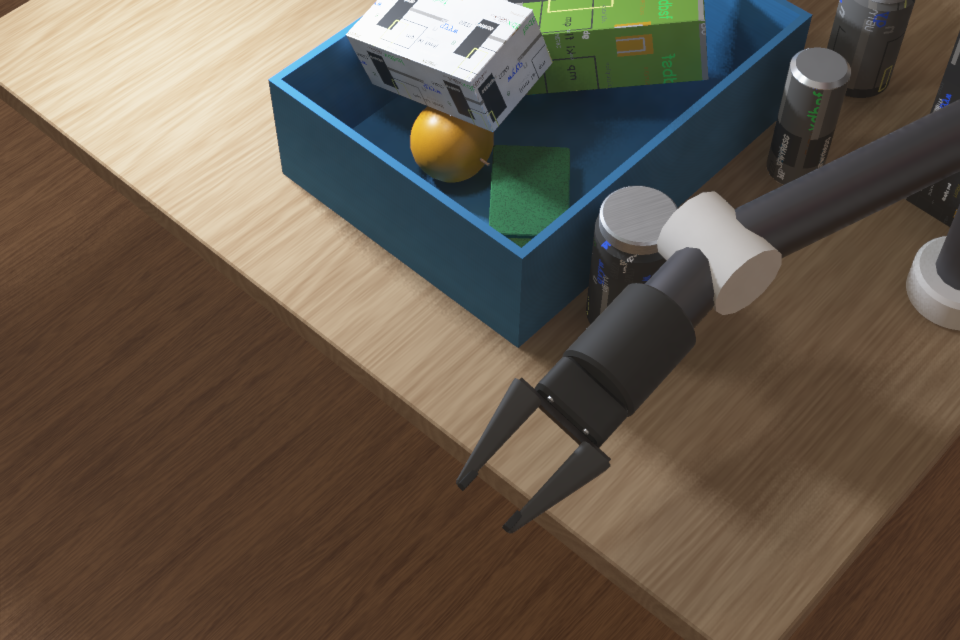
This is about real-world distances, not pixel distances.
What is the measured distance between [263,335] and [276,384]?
96 millimetres

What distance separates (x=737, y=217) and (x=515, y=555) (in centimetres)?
99.1

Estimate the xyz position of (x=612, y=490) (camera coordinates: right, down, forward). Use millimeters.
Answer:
(106, 136, 1128)

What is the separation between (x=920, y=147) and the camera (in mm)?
1061

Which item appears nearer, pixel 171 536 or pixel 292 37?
pixel 292 37

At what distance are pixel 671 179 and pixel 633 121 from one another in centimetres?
13.5

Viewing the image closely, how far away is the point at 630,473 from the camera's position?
3.732 ft

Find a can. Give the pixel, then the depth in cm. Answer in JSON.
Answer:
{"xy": [808, 113], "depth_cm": 124.7}

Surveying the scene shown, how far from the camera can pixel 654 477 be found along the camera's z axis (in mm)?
1135

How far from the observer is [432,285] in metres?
1.254

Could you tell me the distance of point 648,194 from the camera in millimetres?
1141

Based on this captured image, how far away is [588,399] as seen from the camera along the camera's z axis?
100.9 cm

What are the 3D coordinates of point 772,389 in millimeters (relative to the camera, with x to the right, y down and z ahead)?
(246, 59, 1188)

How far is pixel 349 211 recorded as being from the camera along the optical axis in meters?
1.284

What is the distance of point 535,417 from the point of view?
117.0 cm

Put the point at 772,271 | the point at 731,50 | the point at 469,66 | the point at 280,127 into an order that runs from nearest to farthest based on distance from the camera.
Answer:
the point at 772,271 → the point at 469,66 → the point at 280,127 → the point at 731,50

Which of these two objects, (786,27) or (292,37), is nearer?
(786,27)

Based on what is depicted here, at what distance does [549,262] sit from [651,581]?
10.67 inches
